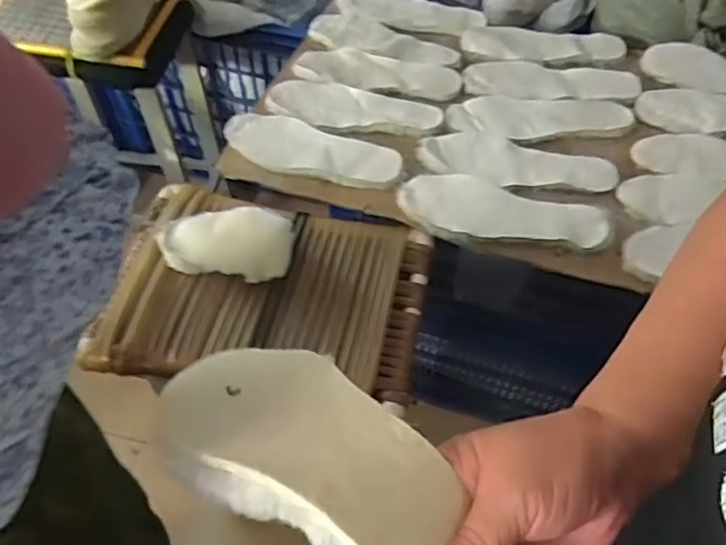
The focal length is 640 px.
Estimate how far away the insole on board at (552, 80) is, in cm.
98.9
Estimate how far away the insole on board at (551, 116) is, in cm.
94.2
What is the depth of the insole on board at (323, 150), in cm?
89.1
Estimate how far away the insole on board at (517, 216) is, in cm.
83.2
